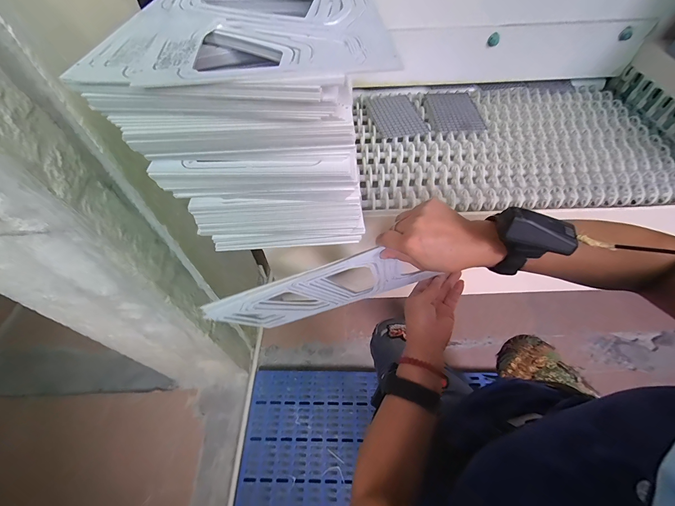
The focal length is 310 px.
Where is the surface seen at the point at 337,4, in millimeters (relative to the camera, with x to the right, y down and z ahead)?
(0, -212, 260)

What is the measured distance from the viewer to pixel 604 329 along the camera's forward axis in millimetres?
1384

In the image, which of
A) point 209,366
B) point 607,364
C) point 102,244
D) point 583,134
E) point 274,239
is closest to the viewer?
point 274,239

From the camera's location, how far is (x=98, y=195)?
51.3 cm

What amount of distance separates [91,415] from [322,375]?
34.37 inches

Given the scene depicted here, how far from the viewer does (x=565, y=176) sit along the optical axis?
57.8cm

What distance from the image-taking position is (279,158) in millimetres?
260

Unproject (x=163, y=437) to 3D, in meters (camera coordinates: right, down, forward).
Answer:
(-0.687, 0.728, 1.234)

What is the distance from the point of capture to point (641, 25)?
2.128 feet

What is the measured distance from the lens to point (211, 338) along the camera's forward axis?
0.923 meters

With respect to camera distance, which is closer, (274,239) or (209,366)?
(274,239)

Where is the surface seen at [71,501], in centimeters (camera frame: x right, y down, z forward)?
(-82.4, 77.1, 97.8)

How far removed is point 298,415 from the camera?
1172mm

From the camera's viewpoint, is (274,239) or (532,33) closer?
(274,239)

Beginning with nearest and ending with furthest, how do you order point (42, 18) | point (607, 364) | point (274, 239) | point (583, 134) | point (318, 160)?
point (318, 160), point (274, 239), point (42, 18), point (583, 134), point (607, 364)

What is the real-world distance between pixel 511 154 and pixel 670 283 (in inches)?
15.26

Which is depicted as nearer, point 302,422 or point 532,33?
point 532,33

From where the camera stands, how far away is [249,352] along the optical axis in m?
1.287

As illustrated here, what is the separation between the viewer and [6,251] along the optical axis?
1.725 ft

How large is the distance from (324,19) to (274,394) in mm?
1243

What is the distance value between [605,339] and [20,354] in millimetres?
2607

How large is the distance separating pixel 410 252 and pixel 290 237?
0.134 meters

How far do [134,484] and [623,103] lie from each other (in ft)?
6.109
